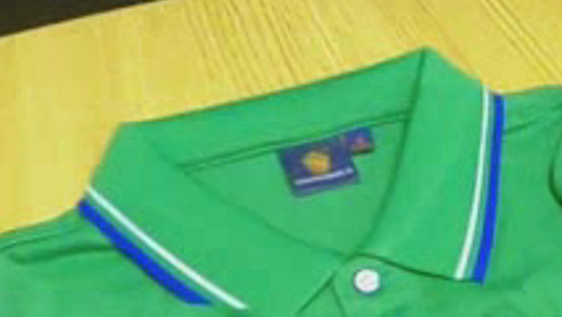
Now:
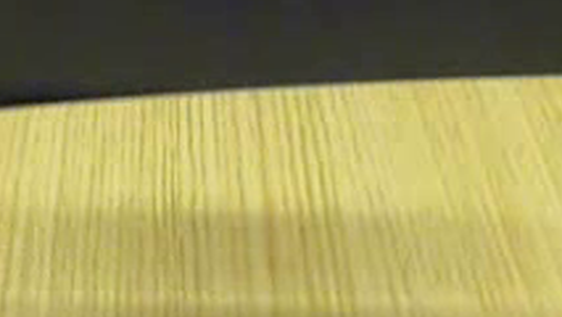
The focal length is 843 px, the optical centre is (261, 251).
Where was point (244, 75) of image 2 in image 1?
out of view
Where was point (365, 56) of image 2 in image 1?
[34, 9]
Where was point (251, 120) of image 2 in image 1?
out of view
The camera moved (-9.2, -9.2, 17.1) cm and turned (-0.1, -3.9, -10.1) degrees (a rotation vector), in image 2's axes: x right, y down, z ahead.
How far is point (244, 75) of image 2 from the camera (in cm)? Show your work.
Match in image 1: out of view, so can't triangulate
Depth ~ 24.5 cm
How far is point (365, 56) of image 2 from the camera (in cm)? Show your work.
Match in image 1: (34, 9)
Lens distortion: too large to triangulate
Depth ~ 24.1 cm
